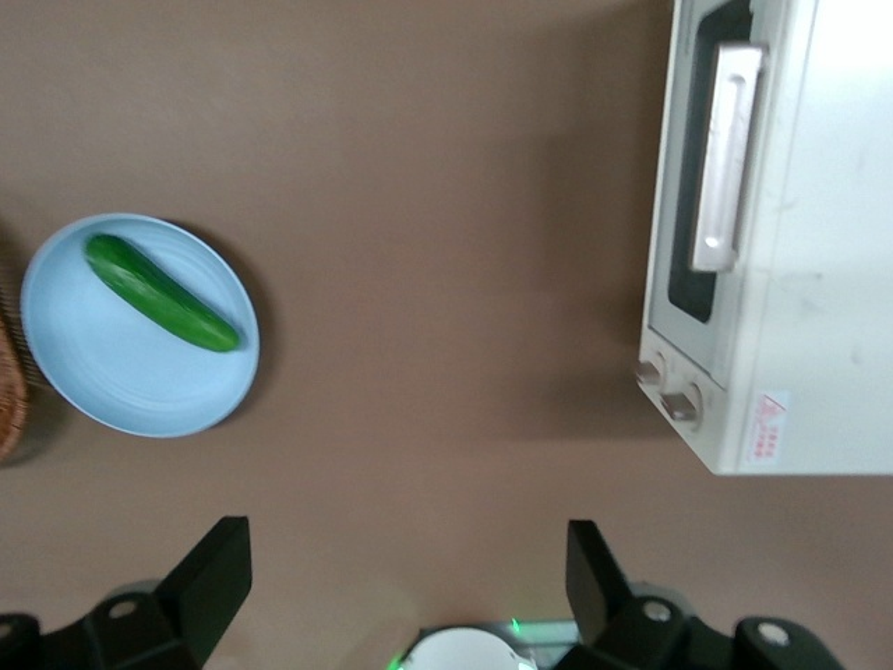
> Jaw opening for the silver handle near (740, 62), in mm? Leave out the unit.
24
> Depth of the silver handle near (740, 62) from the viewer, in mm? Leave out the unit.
307
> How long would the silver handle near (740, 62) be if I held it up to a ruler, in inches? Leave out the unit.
5.2
